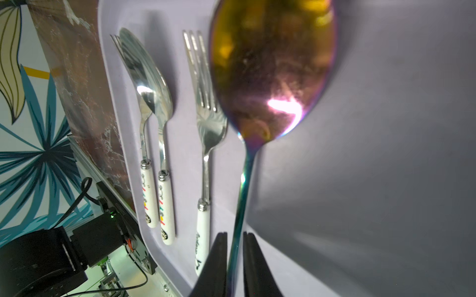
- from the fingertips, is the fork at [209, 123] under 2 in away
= No.
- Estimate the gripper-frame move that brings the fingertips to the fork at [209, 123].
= 0.6 in left, 2.2 in up and 1.1 in forward.
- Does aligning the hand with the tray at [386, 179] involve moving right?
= Yes.
